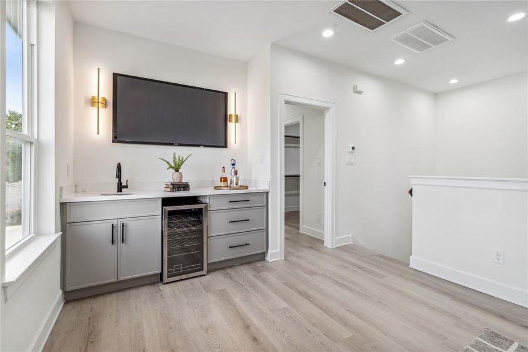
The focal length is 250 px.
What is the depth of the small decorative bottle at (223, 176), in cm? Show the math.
Opposite edges: (223, 166), (223, 187)
Real size ≈ 27.2 cm
Size in the image = 187 − 166 = 21 px
Depth = focal length × real size / size in the image = 250 × 27.2 / 21 = 323.8 cm
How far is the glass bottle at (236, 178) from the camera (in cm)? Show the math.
Opposite edges: (236, 168), (236, 187)
Real size ≈ 24.1 cm
Size in the image = 187 − 168 = 19 px
Depth = focal length × real size / size in the image = 250 × 24.1 / 19 = 317.1 cm
